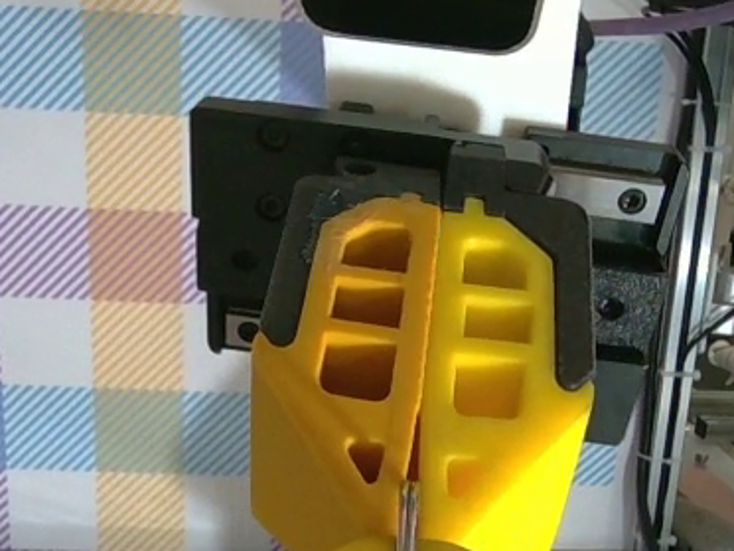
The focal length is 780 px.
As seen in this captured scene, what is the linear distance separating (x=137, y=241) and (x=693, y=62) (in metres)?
0.526

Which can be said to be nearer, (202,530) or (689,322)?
(689,322)

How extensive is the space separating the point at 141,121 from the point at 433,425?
664 millimetres

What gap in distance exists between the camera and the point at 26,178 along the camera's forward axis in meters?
0.725

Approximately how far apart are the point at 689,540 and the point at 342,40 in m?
0.751

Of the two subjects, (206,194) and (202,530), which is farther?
(202,530)

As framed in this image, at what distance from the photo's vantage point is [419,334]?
0.112m

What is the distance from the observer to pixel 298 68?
70.1 cm

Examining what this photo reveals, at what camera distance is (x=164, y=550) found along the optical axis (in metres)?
0.797

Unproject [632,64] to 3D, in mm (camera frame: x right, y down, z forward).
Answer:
(242, -192, 698)

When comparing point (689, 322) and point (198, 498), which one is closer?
point (689, 322)

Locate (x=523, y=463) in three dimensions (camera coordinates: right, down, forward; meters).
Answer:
(0.021, 0.025, 0.101)

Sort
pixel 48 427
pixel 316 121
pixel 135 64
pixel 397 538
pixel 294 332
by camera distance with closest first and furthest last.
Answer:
pixel 397 538
pixel 294 332
pixel 316 121
pixel 135 64
pixel 48 427

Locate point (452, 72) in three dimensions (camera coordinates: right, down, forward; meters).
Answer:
(0.017, -0.041, 0.155)

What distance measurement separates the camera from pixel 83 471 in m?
0.780

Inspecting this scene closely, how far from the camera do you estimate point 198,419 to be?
0.772 metres

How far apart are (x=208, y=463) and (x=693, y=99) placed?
0.578m

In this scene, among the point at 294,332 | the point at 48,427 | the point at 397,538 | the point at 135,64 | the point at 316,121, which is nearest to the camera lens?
the point at 397,538

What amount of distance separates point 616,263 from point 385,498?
0.088m

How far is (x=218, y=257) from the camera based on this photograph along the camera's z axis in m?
0.166

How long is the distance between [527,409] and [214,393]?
0.693 m

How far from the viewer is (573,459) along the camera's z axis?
110mm

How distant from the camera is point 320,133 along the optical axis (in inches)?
5.88
